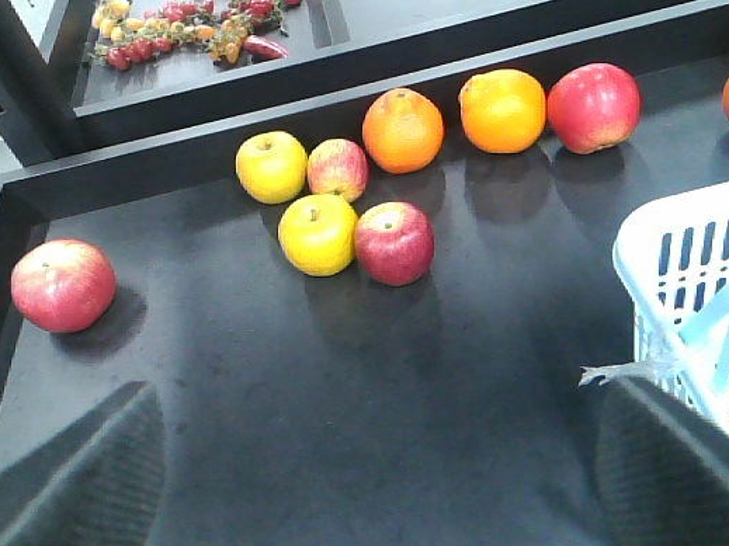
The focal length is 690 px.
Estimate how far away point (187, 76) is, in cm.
103.3
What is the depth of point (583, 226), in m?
0.690
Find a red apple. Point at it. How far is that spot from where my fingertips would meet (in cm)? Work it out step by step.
Where the fingertips would meet: pixel (384, 426), depth ≈ 12.0 cm
Red apple: pixel (65, 280), depth ≈ 66.2 cm
Forward = object depth - fingertip depth = 66.2 - 12.0 = 54.2 cm
Right of the fingertips ≈ -30.1 cm
Down from the fingertips ≈ -0.5 cm
Distance = √(forward² + right² + down²) = √(54.2² + (-30.1)² + (-0.5)²) = 62.0 cm
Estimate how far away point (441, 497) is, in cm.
52.6
